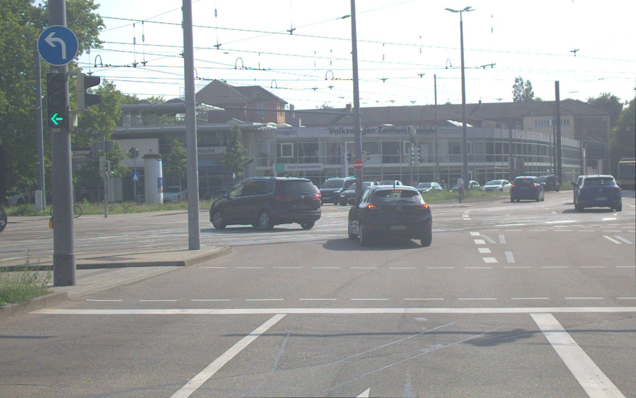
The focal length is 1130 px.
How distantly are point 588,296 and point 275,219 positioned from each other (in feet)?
71.4

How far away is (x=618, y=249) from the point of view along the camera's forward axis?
25587mm

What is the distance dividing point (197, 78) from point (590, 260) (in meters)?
8.93

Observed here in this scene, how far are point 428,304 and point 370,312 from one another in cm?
114

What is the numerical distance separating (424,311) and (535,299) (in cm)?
203

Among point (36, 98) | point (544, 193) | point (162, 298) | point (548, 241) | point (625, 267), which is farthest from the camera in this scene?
point (36, 98)

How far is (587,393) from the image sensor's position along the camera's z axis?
27.2 ft

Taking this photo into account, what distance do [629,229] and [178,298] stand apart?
69.4 ft

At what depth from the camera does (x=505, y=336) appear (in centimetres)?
1152

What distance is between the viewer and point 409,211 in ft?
86.1

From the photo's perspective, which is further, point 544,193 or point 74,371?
point 544,193

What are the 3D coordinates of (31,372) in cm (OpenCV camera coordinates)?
(-226, 140, 901)

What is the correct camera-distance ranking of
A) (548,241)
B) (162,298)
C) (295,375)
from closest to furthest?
(295,375), (162,298), (548,241)

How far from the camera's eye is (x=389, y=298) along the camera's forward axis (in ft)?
50.0

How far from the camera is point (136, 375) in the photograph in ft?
29.4

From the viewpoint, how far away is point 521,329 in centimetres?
1168

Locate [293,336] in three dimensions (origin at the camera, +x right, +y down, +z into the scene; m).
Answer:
(-0.22, 1.39, 11.23)

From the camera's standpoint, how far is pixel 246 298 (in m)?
15.2

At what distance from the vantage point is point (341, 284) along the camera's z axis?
676 inches

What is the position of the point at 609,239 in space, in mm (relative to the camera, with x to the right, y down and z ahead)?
(7501, 1130, 29045)

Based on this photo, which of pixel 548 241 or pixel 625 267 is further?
pixel 548 241

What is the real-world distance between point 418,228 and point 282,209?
11.0 metres

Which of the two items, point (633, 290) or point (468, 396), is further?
point (633, 290)
